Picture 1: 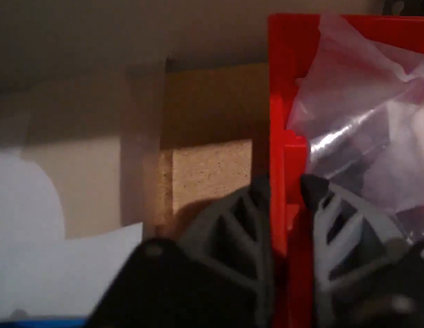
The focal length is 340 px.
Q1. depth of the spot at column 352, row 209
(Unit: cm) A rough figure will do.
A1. 10

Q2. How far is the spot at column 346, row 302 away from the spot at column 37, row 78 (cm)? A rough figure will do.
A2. 31

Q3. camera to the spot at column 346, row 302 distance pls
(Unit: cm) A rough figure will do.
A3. 7

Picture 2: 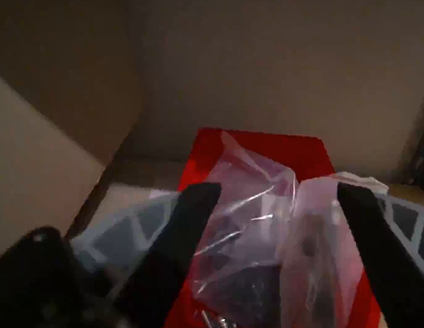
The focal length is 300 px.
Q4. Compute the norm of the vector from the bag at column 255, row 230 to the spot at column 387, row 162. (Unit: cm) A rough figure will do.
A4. 33

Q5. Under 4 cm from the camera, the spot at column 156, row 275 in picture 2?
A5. no

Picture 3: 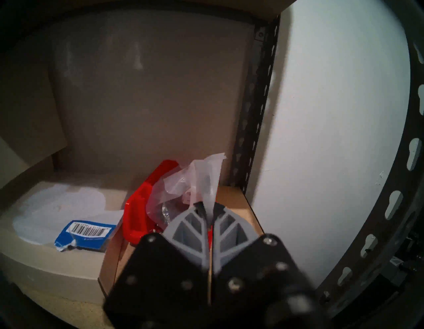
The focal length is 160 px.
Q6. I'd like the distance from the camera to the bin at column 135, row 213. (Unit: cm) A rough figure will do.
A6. 19

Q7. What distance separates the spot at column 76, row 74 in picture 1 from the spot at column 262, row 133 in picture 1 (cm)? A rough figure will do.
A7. 18

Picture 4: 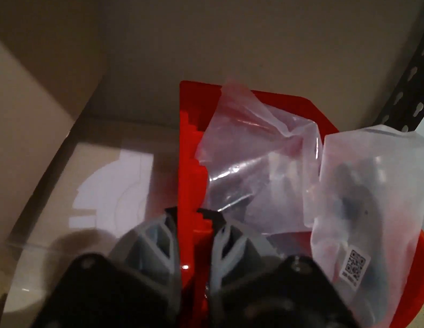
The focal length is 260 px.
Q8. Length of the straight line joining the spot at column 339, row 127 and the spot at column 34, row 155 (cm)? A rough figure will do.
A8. 39

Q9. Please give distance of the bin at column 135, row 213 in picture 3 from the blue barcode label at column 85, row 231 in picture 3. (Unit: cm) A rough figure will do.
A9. 6

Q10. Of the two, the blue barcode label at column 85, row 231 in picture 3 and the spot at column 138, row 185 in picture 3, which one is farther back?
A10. spot at column 138, row 185 in picture 3

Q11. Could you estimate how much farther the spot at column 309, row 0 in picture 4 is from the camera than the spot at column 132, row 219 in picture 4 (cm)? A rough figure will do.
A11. 10

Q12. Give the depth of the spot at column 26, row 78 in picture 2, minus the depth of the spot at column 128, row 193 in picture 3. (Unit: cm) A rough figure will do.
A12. -7

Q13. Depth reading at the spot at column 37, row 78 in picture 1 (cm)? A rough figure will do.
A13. 30

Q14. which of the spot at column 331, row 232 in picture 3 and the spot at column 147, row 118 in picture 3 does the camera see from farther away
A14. spot at column 331, row 232 in picture 3

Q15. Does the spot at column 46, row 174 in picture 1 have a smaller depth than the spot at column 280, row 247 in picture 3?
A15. no

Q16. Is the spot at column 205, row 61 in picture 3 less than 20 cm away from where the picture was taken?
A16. no

